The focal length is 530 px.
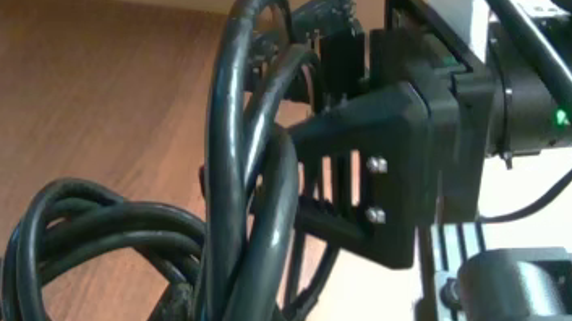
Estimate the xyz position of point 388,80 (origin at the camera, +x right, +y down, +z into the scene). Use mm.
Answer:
(38, -30, 201)

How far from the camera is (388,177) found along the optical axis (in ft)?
0.59

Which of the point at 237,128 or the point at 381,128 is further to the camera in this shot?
the point at 381,128

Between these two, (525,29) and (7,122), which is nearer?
(525,29)

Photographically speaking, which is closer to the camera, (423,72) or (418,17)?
(423,72)

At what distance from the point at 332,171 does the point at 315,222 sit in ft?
0.07

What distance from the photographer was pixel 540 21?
0.721 feet

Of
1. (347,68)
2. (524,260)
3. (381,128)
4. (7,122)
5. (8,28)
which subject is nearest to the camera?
(381,128)

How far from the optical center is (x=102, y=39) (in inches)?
30.71

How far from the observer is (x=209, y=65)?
762 millimetres

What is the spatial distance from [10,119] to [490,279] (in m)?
0.57

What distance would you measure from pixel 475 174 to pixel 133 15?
754 mm

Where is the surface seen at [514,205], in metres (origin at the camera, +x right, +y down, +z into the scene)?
(0.257, 0.049, 0.632)

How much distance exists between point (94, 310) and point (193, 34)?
47.8cm

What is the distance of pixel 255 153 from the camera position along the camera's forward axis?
9.2 centimetres

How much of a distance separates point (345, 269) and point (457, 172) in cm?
36.2

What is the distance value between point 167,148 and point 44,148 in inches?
5.88

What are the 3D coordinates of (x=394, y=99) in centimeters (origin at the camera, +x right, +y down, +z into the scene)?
(3.4, -2.0, 17.1)

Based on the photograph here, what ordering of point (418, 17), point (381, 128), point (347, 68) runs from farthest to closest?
point (347, 68) > point (418, 17) > point (381, 128)

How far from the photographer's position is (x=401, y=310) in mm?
521

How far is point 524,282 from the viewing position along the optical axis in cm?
36.6

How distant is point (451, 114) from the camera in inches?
6.79

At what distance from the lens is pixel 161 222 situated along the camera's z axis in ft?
0.44
